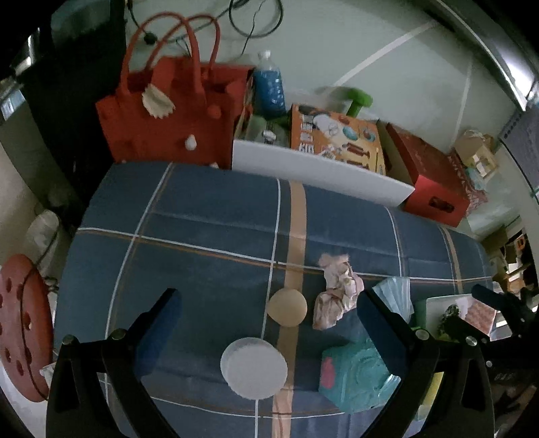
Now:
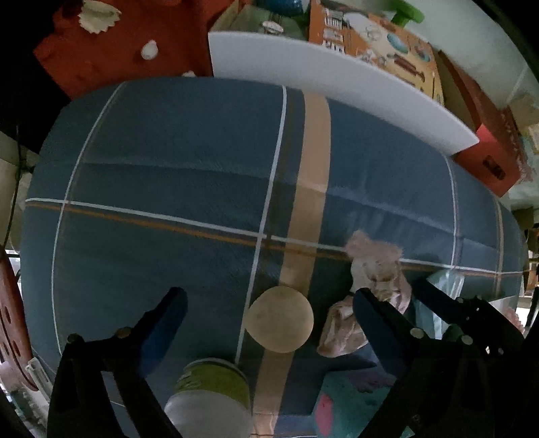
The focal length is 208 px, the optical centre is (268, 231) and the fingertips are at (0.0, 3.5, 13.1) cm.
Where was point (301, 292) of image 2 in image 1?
[298, 290]
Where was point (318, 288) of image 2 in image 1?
[307, 289]
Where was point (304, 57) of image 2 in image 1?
[290, 158]
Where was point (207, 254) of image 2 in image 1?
[242, 271]
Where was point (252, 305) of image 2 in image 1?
[270, 299]
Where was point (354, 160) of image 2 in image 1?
[321, 220]
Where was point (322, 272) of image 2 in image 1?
[308, 280]
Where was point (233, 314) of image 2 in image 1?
[259, 305]
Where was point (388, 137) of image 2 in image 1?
[342, 204]
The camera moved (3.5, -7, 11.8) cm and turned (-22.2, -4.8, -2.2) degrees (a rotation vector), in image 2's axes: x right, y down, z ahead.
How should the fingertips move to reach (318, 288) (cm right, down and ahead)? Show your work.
In image 1: (307, 289)
Lens distortion: small
Without the rotation = (307, 289) rotated by (22.2, 4.8, 2.2) degrees = (323, 209)
Parallax in y = 209 - 288 = -79 px
Pixels from centre = 209 - 231 = -22 px
Depth = (focal length * move down - pixels from centre * move ahead) / parallax = (208 * (-7) - (-22) * 11.8) / (-79) = (-1456 - (-259.6)) / (-79) = -1196.4 / (-79) = 15.1 cm
Right of the camera ≈ 3.8 cm
Down from the camera ≈ 4.4 cm
Offset = (right, down, depth) - fingertips = (3.8, 4.4, 15.1) - (0.0, 3.5, 13.1) = (3.8, 0.9, 2.0) cm
Would closing now pinch that exact spot? no
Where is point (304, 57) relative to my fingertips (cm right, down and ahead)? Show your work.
In image 1: (290, 158)
Lens distortion: too large to triangulate
Depth ≈ 15.8 cm
Right of the camera ≈ 3.8 cm
Down from the camera ≈ -18.3 cm
Offset = (right, down, depth) - fingertips = (3.8, -18.3, 15.8) - (0.0, 3.5, 13.1) = (3.8, -21.8, 2.7) cm
Would closing now pinch that exact spot? no
